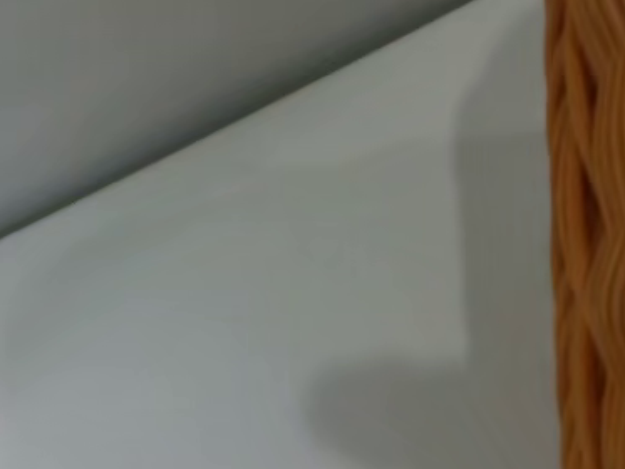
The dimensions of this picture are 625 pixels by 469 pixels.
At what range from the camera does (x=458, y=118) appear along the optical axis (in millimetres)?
347

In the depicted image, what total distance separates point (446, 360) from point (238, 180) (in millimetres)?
95

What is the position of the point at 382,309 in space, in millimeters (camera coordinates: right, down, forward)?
(23, 25, 335)

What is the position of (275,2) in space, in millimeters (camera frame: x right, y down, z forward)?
(-12, -75, 336)

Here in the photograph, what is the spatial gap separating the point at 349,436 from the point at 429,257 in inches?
2.53

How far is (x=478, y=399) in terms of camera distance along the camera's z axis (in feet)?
1.058

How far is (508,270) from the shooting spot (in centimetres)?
33.1

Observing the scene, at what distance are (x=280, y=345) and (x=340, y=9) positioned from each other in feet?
0.381

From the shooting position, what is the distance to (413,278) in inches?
13.23

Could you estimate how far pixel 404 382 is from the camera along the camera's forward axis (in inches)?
12.91

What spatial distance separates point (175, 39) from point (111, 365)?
11.0cm

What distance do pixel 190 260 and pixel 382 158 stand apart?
0.244ft

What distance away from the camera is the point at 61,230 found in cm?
36.4

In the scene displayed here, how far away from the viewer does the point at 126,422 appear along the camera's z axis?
0.341 meters

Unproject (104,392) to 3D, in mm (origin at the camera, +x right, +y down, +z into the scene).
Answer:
(-69, 53, 345)

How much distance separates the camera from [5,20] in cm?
29.7

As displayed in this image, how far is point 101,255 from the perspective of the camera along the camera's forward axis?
0.358 m

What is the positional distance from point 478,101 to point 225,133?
0.089m
